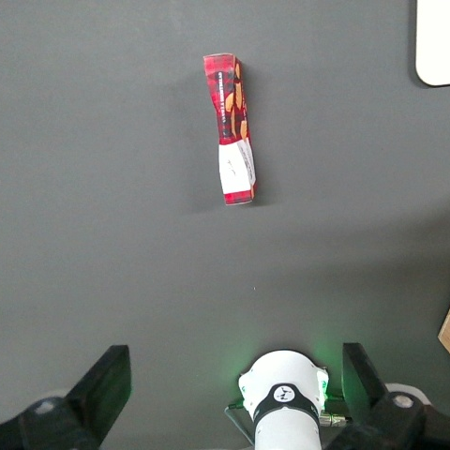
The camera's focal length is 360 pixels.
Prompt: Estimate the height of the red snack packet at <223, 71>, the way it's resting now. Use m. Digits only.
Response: 0.104

